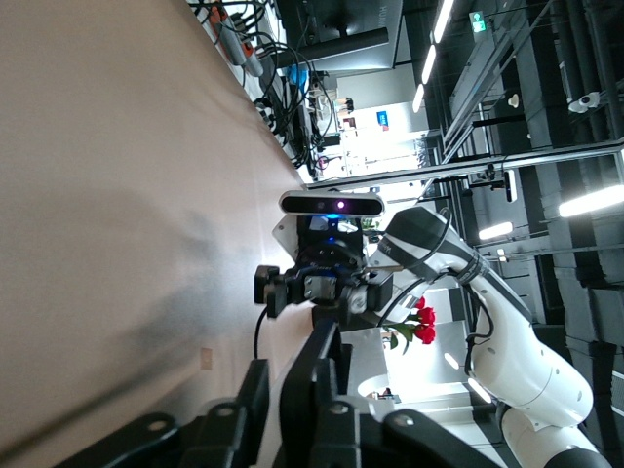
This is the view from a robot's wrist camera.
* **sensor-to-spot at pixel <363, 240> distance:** 14.3 in
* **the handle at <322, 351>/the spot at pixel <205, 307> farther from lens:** the spot at pixel <205, 307>
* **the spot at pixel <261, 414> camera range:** 5.5 in
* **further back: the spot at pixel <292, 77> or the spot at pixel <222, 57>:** the spot at pixel <292, 77>
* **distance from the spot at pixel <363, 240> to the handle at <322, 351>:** 8.2 in
